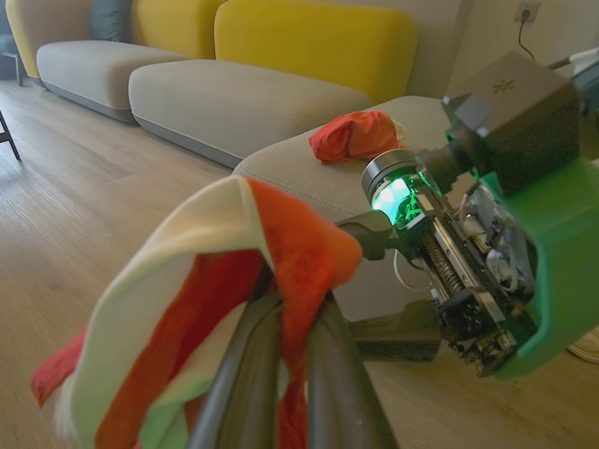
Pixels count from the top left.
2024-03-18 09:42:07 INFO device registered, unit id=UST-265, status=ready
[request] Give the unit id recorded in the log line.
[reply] The unit id is UST-265.
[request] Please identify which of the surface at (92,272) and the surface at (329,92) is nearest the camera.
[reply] The surface at (92,272)
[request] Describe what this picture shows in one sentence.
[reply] A gripper holds a red and white cloth in a room with a wooden floor, beside another robotic arm with a green cover and a grey and yellow sofa with a red cloth item on it.
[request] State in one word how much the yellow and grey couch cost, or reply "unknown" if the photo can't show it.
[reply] Unknown
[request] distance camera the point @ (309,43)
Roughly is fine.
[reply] 57in
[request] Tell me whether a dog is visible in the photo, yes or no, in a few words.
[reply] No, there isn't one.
